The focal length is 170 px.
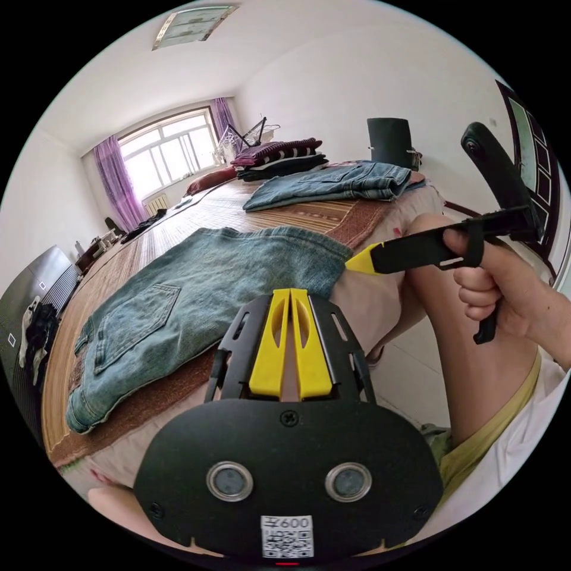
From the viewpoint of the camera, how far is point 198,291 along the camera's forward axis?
0.821ft

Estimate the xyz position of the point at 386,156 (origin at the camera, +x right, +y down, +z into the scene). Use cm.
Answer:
(110.0, -150.7, 133.5)

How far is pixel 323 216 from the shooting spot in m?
0.358

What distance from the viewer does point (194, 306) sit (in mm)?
216

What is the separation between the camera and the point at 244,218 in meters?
0.492

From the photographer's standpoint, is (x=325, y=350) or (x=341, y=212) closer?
(x=325, y=350)

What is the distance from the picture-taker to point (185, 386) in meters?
0.161

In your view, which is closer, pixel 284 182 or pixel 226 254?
pixel 226 254

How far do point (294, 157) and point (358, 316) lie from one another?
90.2cm

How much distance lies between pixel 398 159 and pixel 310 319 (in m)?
2.210

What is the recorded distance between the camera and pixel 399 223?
304 mm

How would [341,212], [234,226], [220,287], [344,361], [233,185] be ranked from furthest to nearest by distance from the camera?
1. [233,185]
2. [234,226]
3. [341,212]
4. [220,287]
5. [344,361]

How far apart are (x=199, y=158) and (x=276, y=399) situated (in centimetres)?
508.1

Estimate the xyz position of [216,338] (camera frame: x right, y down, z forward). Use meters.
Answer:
(-0.085, 0.055, 0.182)

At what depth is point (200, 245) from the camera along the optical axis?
0.389 m

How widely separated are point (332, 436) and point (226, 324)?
0.169 meters

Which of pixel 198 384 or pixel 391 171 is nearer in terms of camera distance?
pixel 198 384

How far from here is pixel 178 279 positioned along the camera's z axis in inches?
12.06

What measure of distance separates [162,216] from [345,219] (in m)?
1.704

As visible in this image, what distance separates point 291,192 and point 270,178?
1.524 ft

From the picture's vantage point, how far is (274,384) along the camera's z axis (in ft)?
0.208

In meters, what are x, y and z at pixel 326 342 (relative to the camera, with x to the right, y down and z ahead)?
(0.019, 0.026, 0.081)

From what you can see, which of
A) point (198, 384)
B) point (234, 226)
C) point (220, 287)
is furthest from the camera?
point (234, 226)
